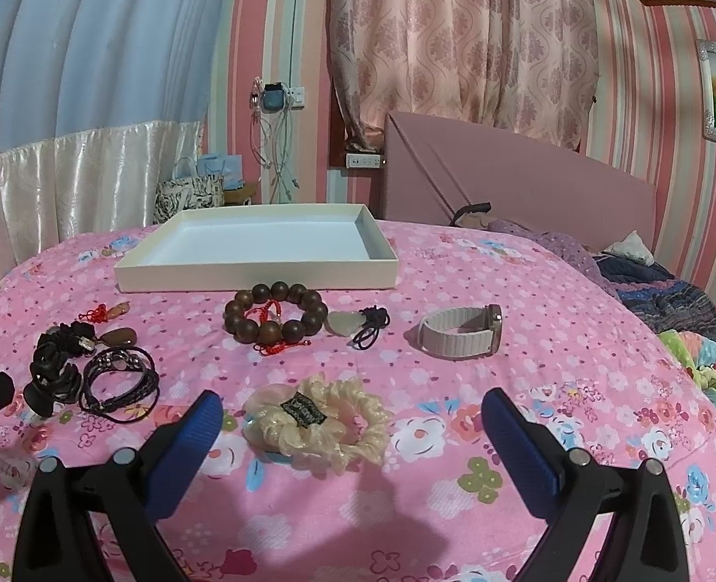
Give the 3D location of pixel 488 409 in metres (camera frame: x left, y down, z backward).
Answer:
(-0.047, 0.042, -0.099)

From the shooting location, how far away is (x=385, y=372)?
0.758ft

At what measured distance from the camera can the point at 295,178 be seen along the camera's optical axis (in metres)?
1.288

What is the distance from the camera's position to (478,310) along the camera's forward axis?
28.4 cm

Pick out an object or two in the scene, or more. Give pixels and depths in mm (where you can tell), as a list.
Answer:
- pale stone pendant [344, 322]: 280 mm
- brown wooden bead bracelet [276, 318]
- watch [462, 338]: 234 mm
- cream scrunchie [319, 425]
- white shallow box [258, 275]: 316 mm

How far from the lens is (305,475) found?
14.9cm

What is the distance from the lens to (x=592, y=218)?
137.3 cm

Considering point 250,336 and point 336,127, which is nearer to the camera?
point 250,336

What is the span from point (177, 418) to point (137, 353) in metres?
0.091

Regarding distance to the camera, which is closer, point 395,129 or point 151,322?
point 151,322

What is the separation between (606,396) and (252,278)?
364 mm

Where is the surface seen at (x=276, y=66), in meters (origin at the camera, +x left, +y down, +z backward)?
(0.333, -0.944, -1.041)

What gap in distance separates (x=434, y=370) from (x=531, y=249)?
15.89 inches

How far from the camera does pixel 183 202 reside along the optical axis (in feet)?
2.745

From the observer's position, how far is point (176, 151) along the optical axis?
3.426ft

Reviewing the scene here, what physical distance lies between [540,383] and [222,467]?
0.239m

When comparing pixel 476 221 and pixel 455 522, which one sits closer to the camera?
pixel 455 522

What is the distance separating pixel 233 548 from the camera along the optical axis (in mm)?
103
